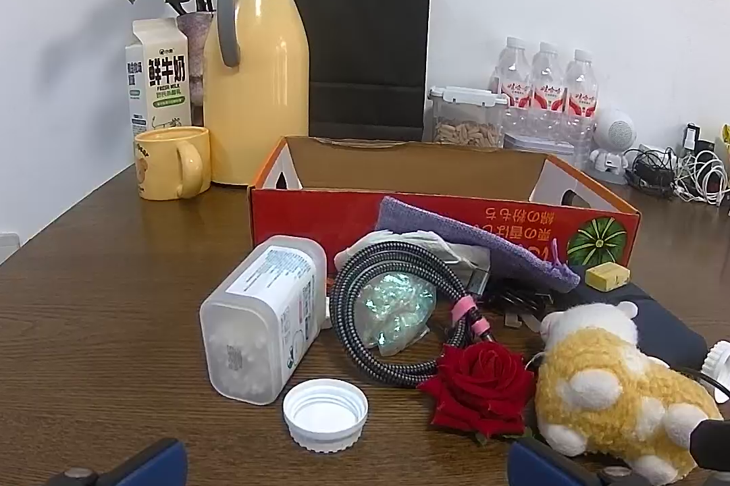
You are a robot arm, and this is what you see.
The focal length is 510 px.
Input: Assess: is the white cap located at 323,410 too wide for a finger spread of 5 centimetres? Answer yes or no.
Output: No
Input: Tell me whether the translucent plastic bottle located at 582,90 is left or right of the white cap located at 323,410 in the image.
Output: Right
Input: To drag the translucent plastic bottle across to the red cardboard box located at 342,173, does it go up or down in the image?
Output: Down
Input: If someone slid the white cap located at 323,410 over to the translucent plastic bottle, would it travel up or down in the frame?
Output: Up
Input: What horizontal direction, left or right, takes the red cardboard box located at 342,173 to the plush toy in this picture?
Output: Right
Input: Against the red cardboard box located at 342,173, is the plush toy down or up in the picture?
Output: Down
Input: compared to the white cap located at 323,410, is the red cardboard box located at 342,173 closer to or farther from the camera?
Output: Farther
